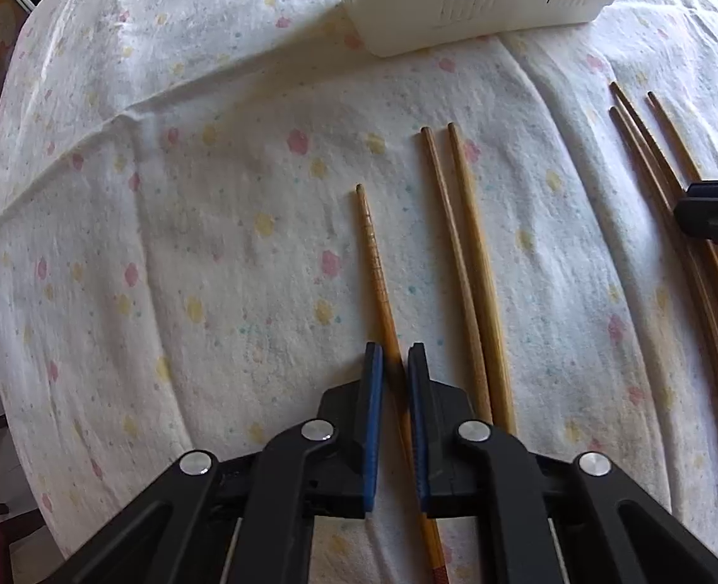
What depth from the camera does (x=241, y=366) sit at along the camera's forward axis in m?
0.13

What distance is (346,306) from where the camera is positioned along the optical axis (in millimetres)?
133

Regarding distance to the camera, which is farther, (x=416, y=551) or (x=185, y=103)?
(x=185, y=103)

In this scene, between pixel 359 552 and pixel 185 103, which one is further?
pixel 185 103

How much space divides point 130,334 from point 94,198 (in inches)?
2.60

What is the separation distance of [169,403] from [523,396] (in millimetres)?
131

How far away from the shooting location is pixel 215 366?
0.13 meters

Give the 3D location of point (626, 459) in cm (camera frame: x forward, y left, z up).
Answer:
(11.9, -10.6, -7.1)

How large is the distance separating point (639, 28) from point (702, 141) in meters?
0.08

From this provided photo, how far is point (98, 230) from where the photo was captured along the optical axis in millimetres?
143

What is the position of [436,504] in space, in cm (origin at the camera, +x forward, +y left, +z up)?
(6.8, -1.4, -4.3)

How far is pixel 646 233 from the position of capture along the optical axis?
128 mm

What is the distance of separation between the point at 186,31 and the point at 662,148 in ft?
0.80

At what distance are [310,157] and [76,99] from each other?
0.499 ft

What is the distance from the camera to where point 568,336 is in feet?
0.42

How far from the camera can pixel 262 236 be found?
13.8cm

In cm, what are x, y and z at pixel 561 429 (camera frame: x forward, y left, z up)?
(12.4, -7.3, -5.2)

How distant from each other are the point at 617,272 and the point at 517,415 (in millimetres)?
68

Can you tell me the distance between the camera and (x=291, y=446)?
7.8 centimetres

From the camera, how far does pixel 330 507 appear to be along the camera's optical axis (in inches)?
2.78
